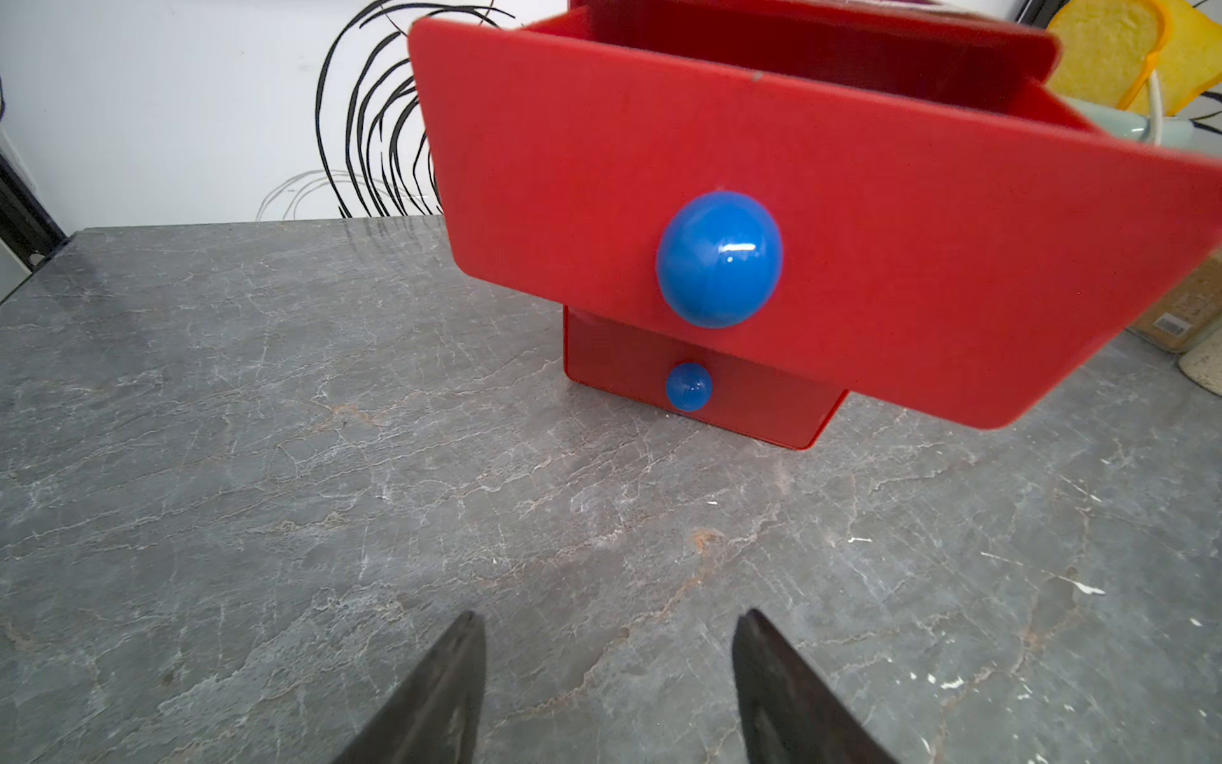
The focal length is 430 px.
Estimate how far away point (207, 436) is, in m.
0.275
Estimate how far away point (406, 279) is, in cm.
41.3
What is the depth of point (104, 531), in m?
0.230
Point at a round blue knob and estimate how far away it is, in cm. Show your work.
Position in the image: (719, 250)
Edges: (671, 307), (767, 212)
Size in pixels = √((767 - 671)² + (307 - 212)²) = 135 px
Actual size ≈ 3.1 cm
Distance from the camera = focal length × actual size / size in pixels = 430 × 3.1 / 135 = 9.9 cm
